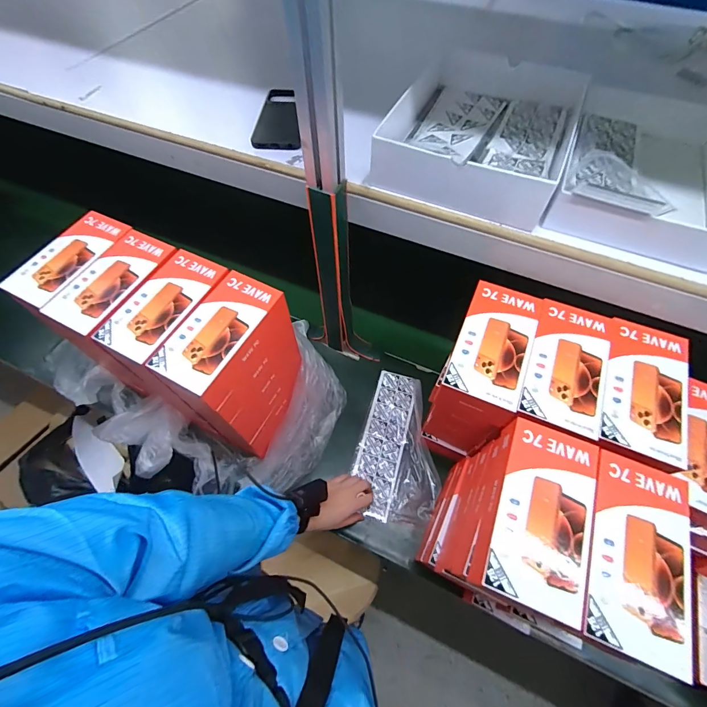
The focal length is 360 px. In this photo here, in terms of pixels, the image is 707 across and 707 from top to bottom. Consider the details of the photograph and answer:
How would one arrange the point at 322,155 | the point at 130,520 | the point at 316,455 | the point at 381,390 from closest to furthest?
the point at 130,520 → the point at 322,155 → the point at 316,455 → the point at 381,390

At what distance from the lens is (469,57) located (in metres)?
0.617

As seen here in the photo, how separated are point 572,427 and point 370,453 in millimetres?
404

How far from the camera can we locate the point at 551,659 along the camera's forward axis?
1.135 meters

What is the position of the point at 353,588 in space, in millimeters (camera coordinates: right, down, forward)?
(1, 573, 881)

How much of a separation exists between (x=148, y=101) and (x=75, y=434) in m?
0.859

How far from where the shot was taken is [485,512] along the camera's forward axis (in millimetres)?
412

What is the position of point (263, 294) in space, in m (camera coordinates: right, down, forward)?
(-0.128, -0.084, 0.512)

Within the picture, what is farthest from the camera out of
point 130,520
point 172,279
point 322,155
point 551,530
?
point 172,279

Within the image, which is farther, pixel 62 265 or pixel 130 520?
pixel 62 265

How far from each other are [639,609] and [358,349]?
0.625 metres

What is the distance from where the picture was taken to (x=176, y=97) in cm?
75.3

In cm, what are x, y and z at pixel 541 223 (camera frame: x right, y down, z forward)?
(24.2, -16.8, 46.6)

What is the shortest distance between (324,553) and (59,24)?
170.7cm

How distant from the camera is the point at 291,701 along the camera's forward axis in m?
0.387

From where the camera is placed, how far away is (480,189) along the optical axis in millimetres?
457

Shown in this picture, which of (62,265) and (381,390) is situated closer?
(62,265)

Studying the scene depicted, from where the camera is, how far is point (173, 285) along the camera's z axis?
0.523 meters

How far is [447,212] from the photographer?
0.490 m

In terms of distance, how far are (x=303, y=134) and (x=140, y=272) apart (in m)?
0.306

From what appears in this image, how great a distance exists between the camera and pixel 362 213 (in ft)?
1.796

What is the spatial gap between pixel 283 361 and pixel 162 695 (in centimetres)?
43.4

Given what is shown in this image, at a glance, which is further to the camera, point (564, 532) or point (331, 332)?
point (331, 332)
